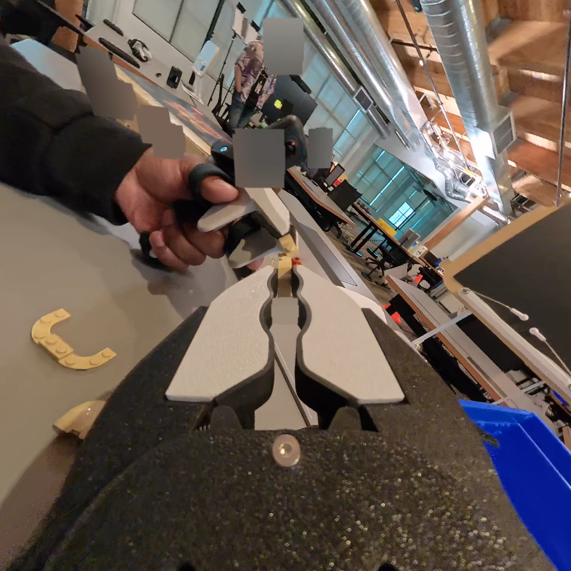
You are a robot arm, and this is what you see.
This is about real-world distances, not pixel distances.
Question: What's the distance between pixel (310, 263) and pixel (219, 79)? Reply in plain English.
Answer: ~4.749 metres

Question: I'd like the distance from the camera to pixel (468, 71). Reply in plain English.
Answer: Maybe 2.710 metres.

Question: Next: pixel (534, 501) or pixel (558, 369), which is closer to the camera? Reply in plain English.
Answer: Looks like pixel (534, 501).

Question: Compute the norm of the vector from pixel (175, 263) to pixel (558, 369). Reply in plain English.
Answer: It comes to 0.529 metres.

Question: I wonder if pixel (219, 79) is further away from the camera than pixel (539, 388). Answer yes or no.
Answer: yes

Question: Distance from camera to pixel (310, 263) minus distance to pixel (175, 263): what is it? Reply in plain English.
Answer: Pixel (310, 263) sits 0.311 metres further back.

Question: How distant is pixel (468, 71) from pixel (534, 501)? Reply in plain English.
Answer: Approximately 4.016 metres.

